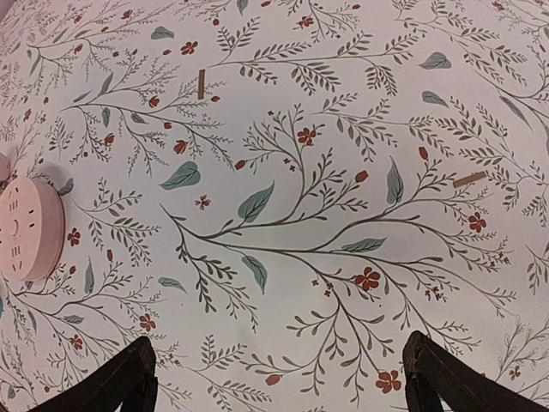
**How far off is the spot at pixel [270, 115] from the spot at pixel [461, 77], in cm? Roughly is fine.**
About 16 centimeters

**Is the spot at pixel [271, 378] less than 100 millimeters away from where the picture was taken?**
No

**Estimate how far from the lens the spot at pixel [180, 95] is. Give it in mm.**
About 225 millimeters

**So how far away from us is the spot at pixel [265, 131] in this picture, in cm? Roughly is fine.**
About 21 centimeters

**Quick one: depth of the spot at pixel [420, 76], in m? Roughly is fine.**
About 0.20 meters

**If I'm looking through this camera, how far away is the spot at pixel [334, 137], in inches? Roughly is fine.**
About 8 inches

